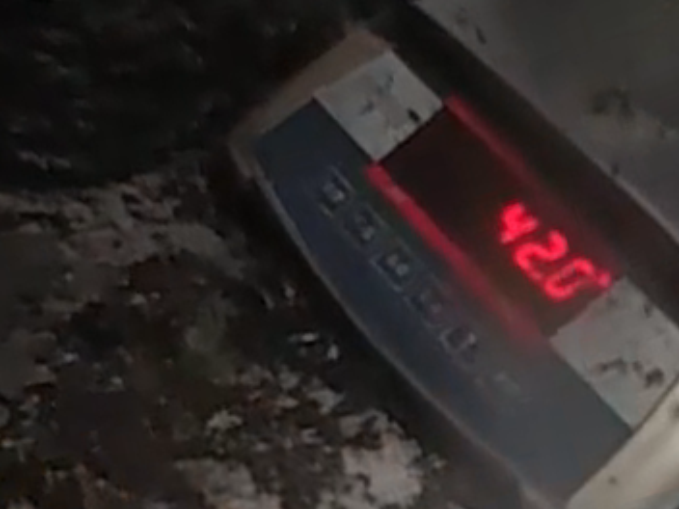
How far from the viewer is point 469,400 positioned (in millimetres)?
616

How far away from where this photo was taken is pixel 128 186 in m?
0.734

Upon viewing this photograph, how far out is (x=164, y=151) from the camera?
2.497 feet

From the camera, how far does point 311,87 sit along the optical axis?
2.348 ft

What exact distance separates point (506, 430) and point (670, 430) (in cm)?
7.0

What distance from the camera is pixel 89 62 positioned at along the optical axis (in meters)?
0.699

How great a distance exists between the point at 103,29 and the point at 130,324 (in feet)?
0.490

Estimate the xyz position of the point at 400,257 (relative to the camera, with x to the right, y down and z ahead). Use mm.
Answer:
(29, 1, 656)

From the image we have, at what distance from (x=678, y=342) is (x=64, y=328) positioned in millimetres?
281

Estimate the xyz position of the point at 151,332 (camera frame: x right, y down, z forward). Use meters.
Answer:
(-0.089, 0.037, 0.652)

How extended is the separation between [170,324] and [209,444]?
7.1 centimetres

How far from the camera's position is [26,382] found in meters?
0.630

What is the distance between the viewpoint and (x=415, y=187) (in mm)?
678

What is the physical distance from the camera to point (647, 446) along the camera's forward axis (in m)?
0.573

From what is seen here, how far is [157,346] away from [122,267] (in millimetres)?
56

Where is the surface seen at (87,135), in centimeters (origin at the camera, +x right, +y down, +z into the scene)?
(-13.3, -6.2, 72.7)

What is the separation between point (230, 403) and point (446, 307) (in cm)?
10.9

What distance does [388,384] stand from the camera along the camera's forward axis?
0.636 metres
